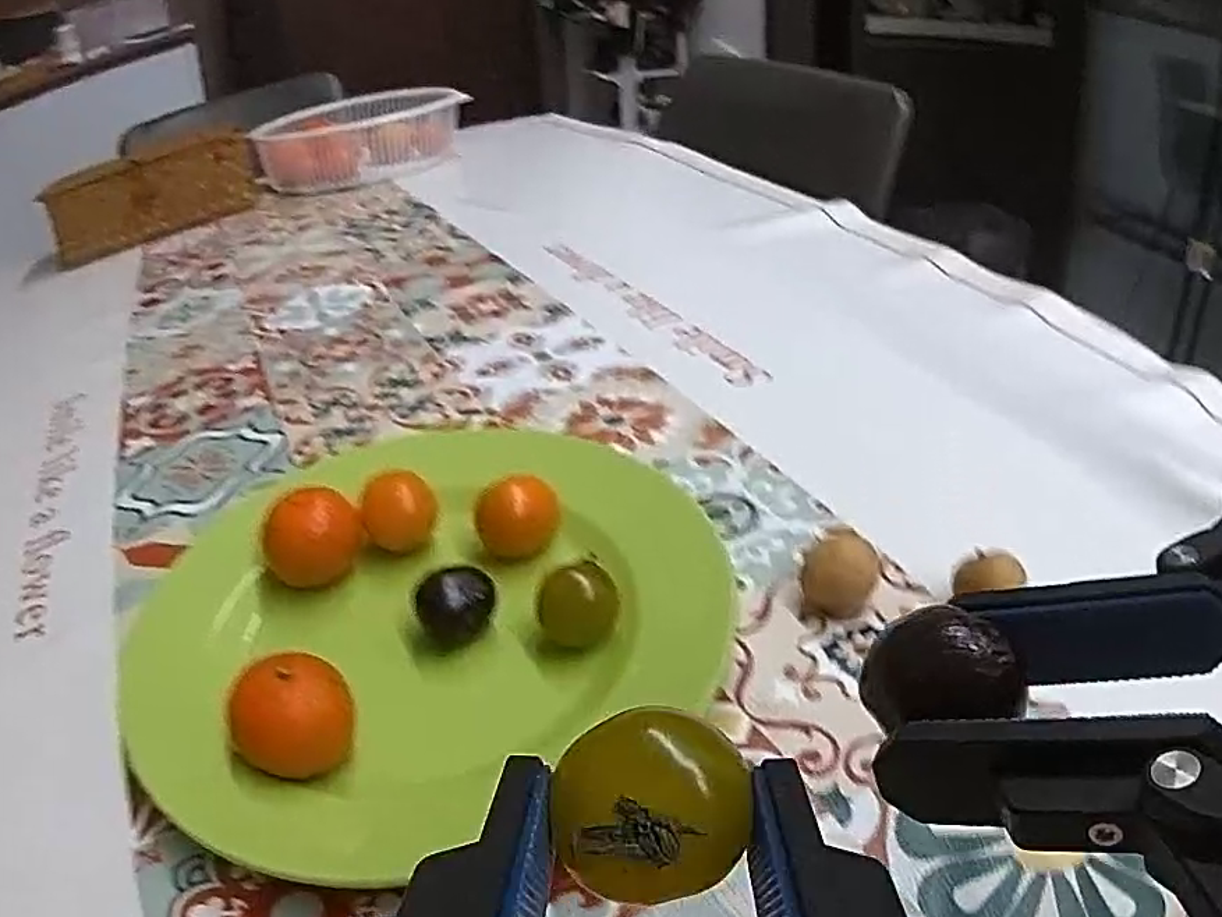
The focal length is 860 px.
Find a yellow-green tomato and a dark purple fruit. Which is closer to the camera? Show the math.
Yellow-green tomato: pixel (650, 804), depth ≈ 11.0 cm
Dark purple fruit: pixel (942, 668), depth ≈ 13.2 cm
Comparison: 11.0 < 13.2
Closer: yellow-green tomato
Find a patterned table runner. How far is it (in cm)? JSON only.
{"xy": [326, 344], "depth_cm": 50.8}
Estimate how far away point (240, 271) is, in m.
0.66
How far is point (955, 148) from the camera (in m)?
2.16
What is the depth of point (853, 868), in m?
0.10
